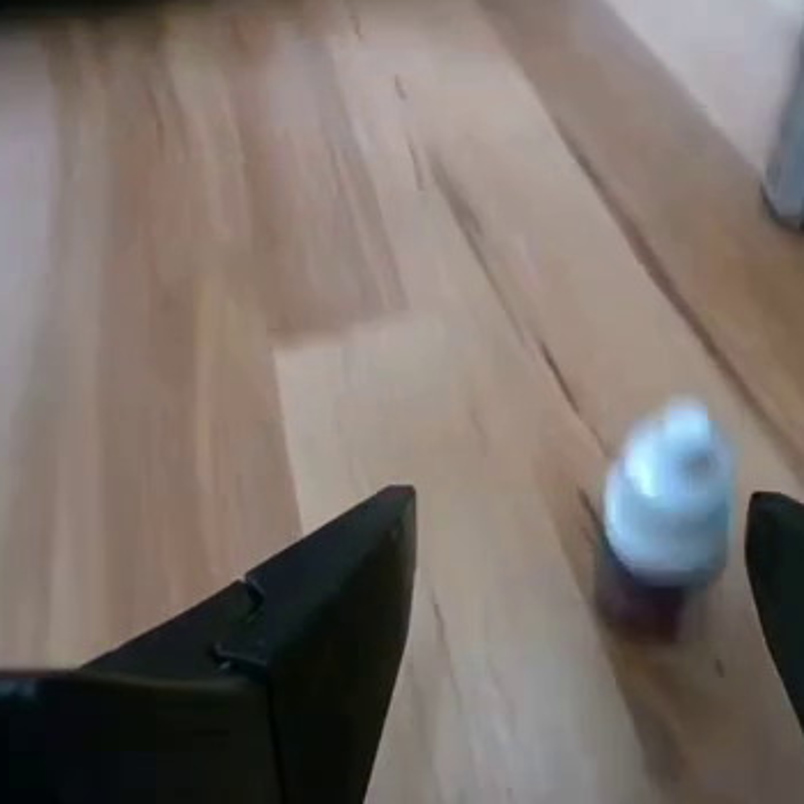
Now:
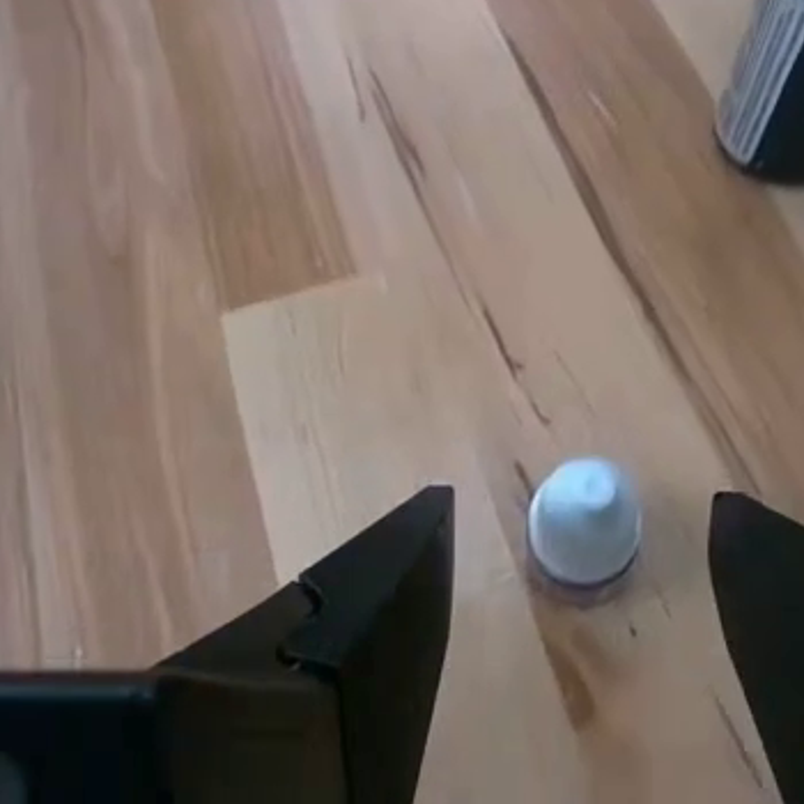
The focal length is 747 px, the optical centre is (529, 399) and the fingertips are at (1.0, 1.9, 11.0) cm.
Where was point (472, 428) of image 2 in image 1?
[529, 453]
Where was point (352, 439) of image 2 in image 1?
[402, 462]
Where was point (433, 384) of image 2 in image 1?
[489, 413]
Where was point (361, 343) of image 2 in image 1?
[414, 372]
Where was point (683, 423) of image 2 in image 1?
[757, 451]
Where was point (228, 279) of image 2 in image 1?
[283, 316]
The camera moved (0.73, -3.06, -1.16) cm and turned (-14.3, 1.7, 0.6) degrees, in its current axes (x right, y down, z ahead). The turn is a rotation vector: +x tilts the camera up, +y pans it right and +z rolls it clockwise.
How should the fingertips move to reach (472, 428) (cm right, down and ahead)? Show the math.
In image 1: (529, 453)
Lens distortion: small
With the camera's turn undone = (529, 453) rotated by (14.3, -1.7, -0.6) degrees = (506, 265)
Parallax in y = 265 − 428 = -163 px
Pixels from centre = 265 − 399 = -134 px
Depth = (focal length × move down − pixels from centre × move ahead) ÷ parallax = (747 × (-3.06) − (-134) × (-1.16)) ÷ (-163) = (-2285.82 − 155.44) ÷ (-163) = -2441.26 ÷ (-163) = 15.0 cm
Right of the camera = (x − centre x) × depth ÷ focal length = (472 − 529) × 15.0 ÷ 747 = -1.1 cm
Down from the camera = (y − centre y) × depth ÷ focal length = (428 − 399) × 15.0 ÷ 747 = 0.6 cm
Offset = (right, down, depth) − fingertips = (-1.1, 0.6, 15.0) − (1.0, 1.9, 11.0) = (-2.1, -1.3, 4.0) cm
Between the fingers? no
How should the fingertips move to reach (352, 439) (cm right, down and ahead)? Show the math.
In image 1: (402, 462)
Lens distortion: small
With the camera's turn undone = (402, 462) rotated by (14.3, -1.7, -0.6) degrees = (377, 276)
Parallax in y = 276 − 439 = -163 px
Pixels from centre = 276 − 399 = -123 px
Depth = (focal length × move down − pixels from centre × move ahead) ÷ parallax = (747 × (-3.06) − (-123) × (-1.16)) ÷ (-163) = (-2285.82 − 142.68) ÷ (-163) = -2428.5 ÷ (-163) = 14.9 cm
Right of the camera = (x − centre x) × depth ÷ focal length = (352 − 529) × 14.9 ÷ 747 = -3.5 cm
Down from the camera = (y − centre y) × depth ÷ focal length = (439 − 399) × 14.9 ÷ 747 = 0.8 cm
Offset = (right, down, depth) − fingertips = (-3.5, 0.8, 14.9) − (1.0, 1.9, 11.0) = (-4.5, -1.1, 3.9) cm
Between the fingers? no
